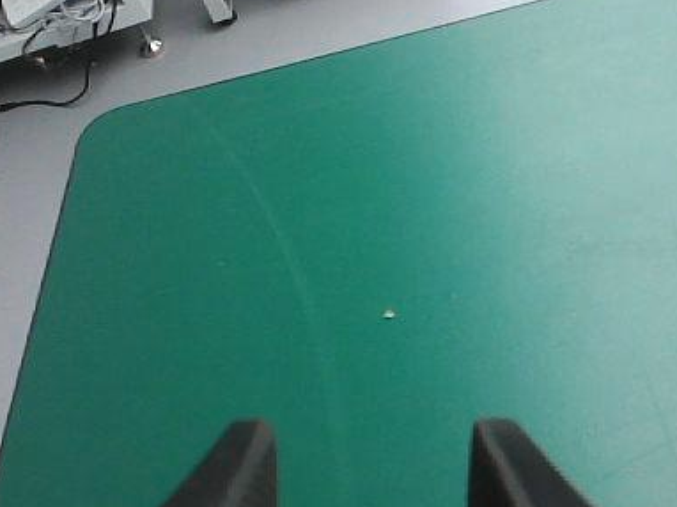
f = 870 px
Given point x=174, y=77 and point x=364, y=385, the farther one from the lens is point x=174, y=77.
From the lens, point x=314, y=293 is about 522 millimetres away.
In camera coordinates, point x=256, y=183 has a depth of 602 millimetres.
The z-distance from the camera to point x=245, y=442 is 108 millimetres.
